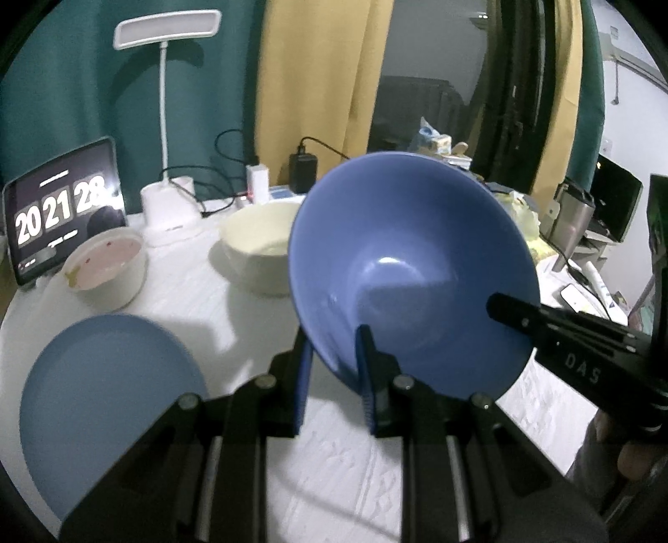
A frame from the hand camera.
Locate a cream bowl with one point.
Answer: (259, 247)
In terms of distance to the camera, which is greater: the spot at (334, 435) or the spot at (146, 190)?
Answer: the spot at (146, 190)
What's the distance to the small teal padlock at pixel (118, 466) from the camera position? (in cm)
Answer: I'd need a view that shows the small teal padlock, and this one doesn't.
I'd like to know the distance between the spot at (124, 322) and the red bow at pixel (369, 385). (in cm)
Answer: I can't answer that: there isn't a red bow in the photo.
